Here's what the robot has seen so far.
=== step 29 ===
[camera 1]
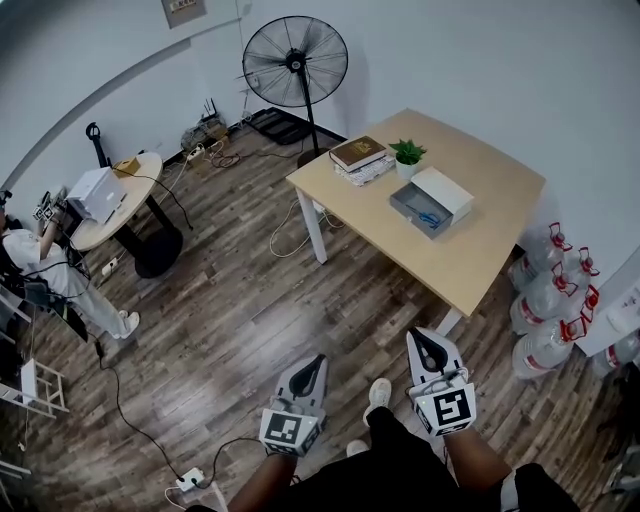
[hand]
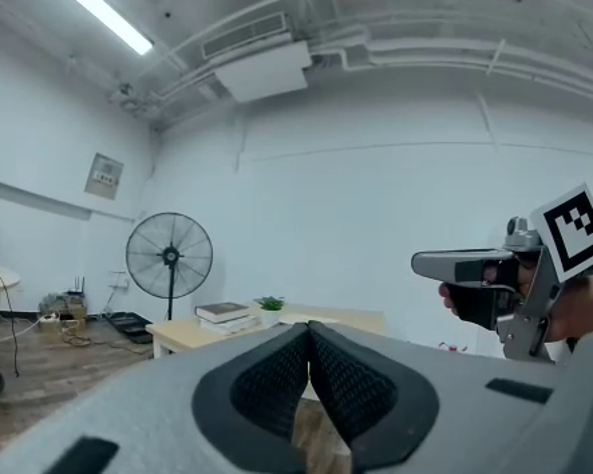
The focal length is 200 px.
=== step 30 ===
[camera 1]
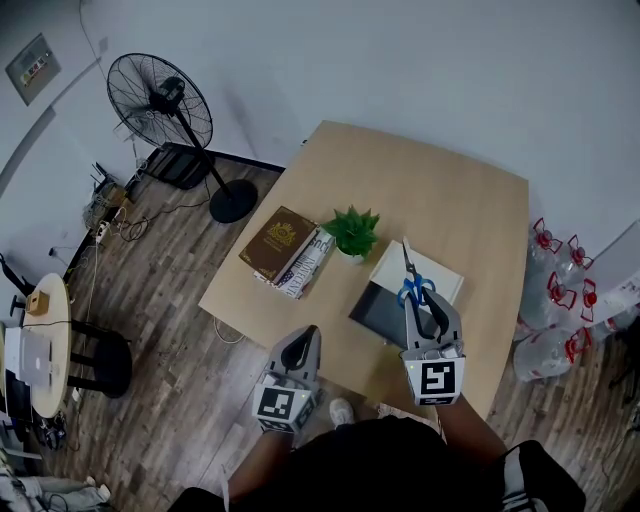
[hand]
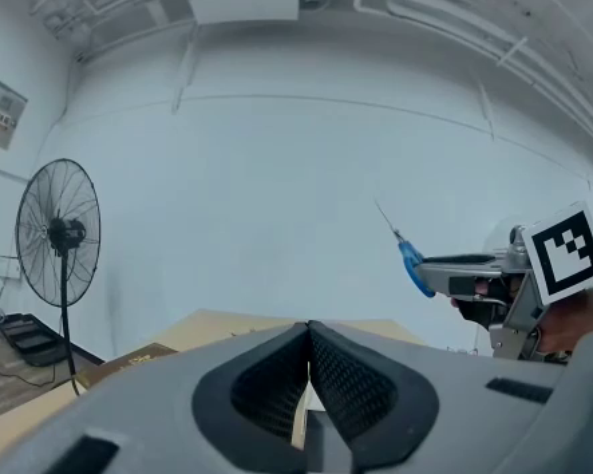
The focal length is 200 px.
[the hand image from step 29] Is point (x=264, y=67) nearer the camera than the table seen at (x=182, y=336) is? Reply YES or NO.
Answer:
NO
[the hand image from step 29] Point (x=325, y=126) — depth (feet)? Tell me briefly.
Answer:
Close to 6 feet.
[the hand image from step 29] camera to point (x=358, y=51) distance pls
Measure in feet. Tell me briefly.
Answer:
Maybe 5 feet.
